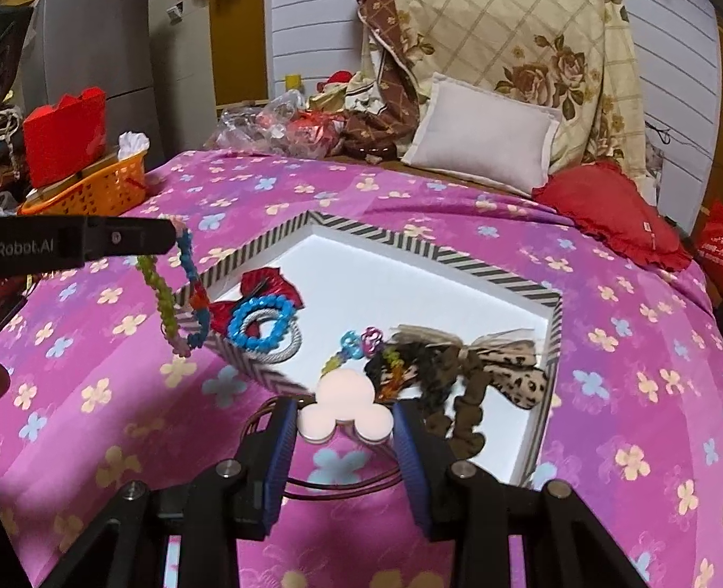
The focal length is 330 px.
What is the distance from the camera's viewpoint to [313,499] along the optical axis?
0.168 meters

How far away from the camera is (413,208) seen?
0.501 m

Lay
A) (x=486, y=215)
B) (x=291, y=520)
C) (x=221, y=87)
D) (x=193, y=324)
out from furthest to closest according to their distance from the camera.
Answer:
(x=221, y=87) > (x=486, y=215) > (x=193, y=324) > (x=291, y=520)

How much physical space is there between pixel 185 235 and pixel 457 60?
3.393 ft

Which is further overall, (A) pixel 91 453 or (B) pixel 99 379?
(B) pixel 99 379

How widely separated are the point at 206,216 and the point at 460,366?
0.426 metres

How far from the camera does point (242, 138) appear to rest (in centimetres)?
85.7

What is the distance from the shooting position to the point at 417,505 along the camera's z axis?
70mm

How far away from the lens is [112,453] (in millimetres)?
174

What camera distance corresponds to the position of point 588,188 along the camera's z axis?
58.0 centimetres

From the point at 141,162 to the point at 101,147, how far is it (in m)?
0.116

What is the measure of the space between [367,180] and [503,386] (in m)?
0.484

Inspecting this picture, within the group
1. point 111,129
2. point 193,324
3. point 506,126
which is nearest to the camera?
point 193,324

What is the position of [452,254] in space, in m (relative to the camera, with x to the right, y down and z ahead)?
(0.099, -0.044, 0.345)

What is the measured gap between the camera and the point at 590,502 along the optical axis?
0.157 meters

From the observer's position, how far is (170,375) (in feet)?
0.793

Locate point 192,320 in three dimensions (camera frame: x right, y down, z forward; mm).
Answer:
(-143, 20, 249)

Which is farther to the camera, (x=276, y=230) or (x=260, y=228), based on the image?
(x=260, y=228)

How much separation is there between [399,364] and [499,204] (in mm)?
406

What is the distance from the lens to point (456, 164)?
808 mm

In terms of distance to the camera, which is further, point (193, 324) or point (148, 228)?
point (193, 324)

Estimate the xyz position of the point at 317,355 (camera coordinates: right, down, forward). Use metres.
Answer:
(-0.037, 0.052, 0.268)

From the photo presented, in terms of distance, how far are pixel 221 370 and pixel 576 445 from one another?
303 mm
